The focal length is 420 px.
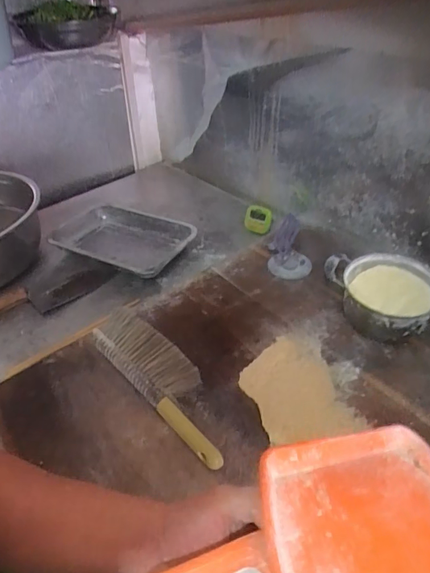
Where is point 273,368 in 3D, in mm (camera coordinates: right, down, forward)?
(91, 127, 645)

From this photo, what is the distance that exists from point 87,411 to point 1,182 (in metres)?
0.679

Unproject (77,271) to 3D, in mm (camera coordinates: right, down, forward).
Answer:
(-304, -33, 917)

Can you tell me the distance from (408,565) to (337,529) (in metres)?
0.053

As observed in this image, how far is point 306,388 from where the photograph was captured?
24.48 inches

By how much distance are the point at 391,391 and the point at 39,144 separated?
1055mm

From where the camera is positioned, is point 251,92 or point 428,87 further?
point 251,92

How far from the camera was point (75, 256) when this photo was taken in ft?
3.045

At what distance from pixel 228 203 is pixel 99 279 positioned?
42.5 cm

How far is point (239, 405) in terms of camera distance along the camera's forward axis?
0.606m

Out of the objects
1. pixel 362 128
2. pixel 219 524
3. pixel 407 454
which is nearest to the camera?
pixel 219 524

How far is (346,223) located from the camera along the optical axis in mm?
899

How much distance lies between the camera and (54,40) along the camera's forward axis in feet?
3.403

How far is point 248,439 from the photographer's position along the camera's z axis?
0.560m

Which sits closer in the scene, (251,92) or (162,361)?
(162,361)

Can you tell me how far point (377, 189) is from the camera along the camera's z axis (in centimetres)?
80.7

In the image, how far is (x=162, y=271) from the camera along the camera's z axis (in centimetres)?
89.0

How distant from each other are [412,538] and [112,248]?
0.857 metres

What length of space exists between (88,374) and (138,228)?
0.467m

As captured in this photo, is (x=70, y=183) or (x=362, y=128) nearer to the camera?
(x=362, y=128)

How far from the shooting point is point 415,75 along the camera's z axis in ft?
2.194

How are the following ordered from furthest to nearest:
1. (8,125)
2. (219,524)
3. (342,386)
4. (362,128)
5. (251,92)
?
(8,125) → (251,92) → (362,128) → (342,386) → (219,524)

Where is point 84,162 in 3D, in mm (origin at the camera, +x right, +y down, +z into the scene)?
(-386, -367, 1228)
